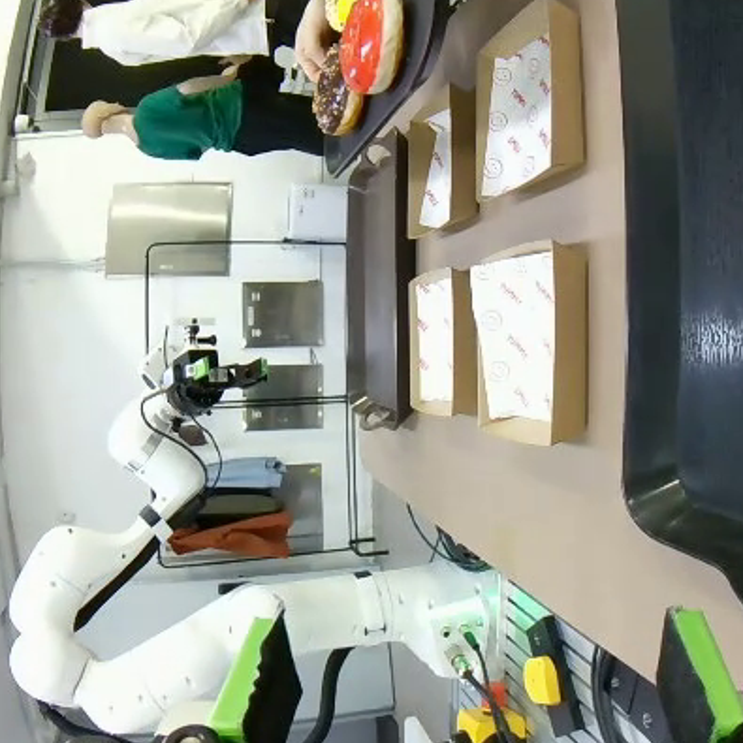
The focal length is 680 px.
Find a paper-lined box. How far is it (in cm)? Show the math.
Location: (441, 296)
Opposite edges: (441, 269), (444, 414)
Size in pixels = √((444 − 441)² + (414 − 269)²) = 145 px
Actual size ≈ 14.5 cm
Distance = focal length × actual size ÷ size in pixels = 680 × 14.5 ÷ 145 = 68.0 cm
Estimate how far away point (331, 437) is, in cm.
419.8
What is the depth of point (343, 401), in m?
4.172
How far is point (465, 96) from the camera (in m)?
0.610
